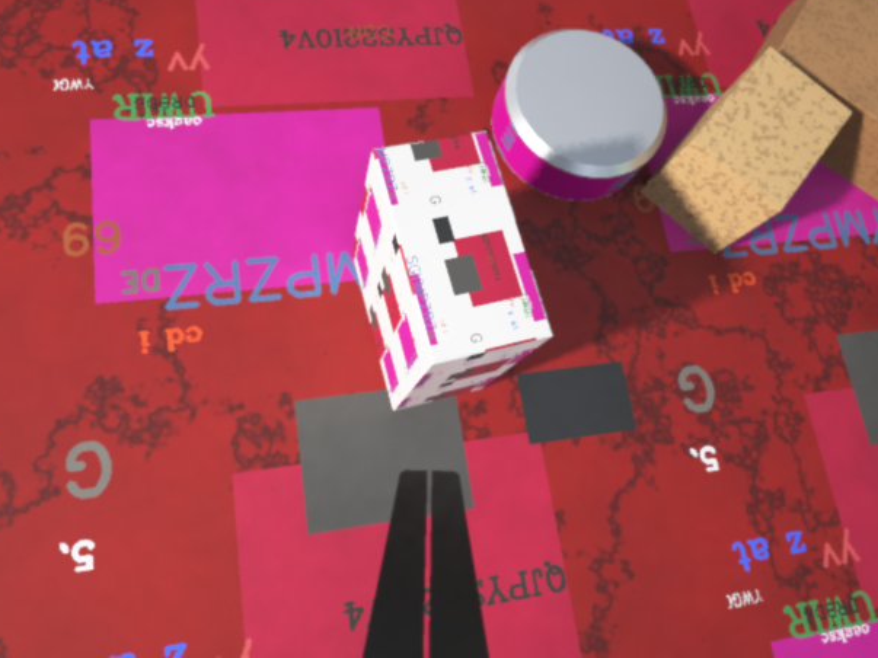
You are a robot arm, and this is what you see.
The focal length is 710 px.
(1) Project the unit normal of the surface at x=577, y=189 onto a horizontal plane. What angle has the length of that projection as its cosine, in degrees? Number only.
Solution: 0
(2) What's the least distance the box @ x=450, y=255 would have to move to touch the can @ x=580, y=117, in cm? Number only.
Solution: 5.5
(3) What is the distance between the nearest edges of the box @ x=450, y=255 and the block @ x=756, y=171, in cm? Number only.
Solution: 11.7
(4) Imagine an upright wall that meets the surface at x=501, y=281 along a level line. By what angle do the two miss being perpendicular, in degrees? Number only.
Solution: 0
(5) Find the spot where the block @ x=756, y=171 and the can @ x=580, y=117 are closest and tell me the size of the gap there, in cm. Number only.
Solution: 0.8
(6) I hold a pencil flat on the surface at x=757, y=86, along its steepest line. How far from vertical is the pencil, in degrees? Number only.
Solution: 90
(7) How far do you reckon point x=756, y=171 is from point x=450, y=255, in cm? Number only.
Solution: 17.7
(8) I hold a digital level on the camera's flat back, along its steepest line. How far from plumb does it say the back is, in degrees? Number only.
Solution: 71
